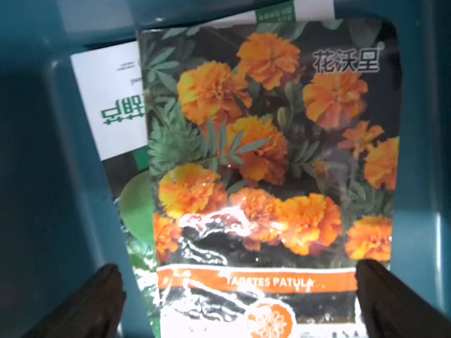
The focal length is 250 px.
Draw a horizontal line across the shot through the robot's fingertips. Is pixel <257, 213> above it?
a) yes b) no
a
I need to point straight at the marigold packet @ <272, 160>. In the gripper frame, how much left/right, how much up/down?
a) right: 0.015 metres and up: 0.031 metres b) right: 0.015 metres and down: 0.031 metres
a
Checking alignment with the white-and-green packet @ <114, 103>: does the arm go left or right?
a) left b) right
a
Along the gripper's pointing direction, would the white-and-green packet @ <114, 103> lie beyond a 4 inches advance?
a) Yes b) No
b
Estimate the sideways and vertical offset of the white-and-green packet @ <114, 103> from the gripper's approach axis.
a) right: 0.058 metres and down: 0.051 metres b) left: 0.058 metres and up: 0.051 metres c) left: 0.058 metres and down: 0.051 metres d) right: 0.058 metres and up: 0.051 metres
b
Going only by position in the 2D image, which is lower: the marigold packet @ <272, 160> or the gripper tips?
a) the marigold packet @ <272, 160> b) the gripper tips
b
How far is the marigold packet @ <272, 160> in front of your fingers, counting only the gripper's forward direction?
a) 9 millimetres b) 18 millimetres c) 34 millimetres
c
